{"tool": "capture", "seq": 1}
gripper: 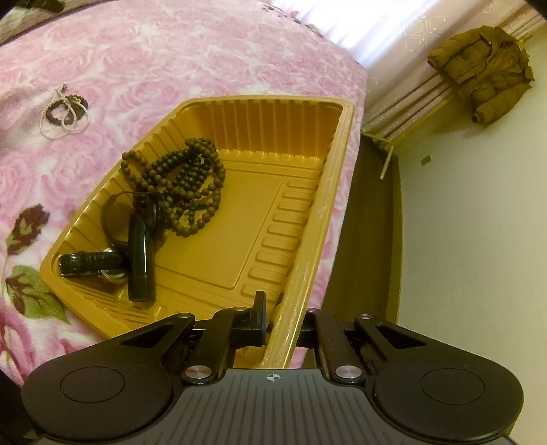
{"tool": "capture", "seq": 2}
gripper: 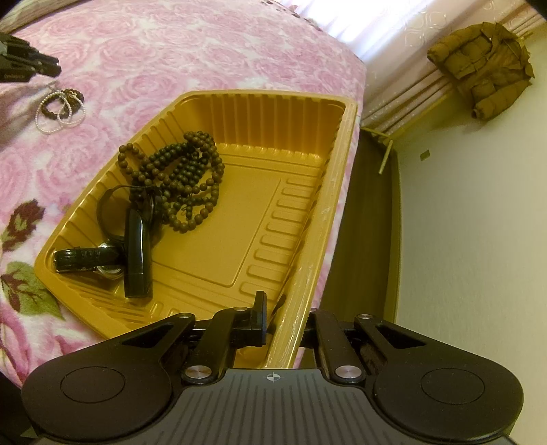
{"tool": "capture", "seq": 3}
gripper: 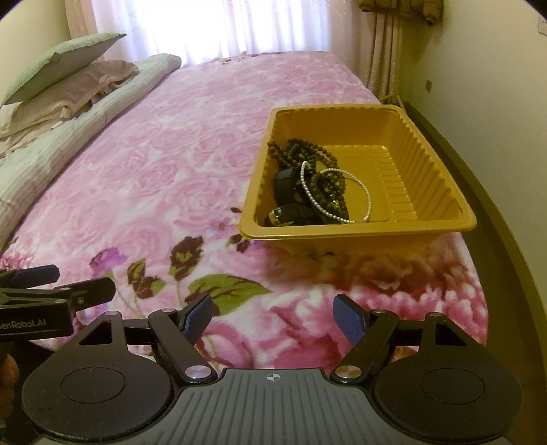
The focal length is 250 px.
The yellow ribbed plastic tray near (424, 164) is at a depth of 24.8 cm.
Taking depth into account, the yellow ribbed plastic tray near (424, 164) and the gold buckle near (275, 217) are 18.4 cm apart.
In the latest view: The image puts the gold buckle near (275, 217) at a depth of 23.1 cm.
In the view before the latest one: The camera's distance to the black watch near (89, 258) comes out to 15.7 cm.
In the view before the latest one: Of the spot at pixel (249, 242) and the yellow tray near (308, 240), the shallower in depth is the yellow tray near (308, 240).
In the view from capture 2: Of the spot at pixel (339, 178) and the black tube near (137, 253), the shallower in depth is the spot at pixel (339, 178).
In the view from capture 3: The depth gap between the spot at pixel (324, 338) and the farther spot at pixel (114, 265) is 7.1 cm.
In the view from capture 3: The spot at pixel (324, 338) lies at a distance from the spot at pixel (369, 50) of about 203.1 cm.
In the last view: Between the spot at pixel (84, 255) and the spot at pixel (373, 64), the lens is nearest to the spot at pixel (84, 255).
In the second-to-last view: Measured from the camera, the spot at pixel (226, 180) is 25.1 cm away.
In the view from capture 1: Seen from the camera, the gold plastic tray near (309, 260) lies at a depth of 12.5 cm.
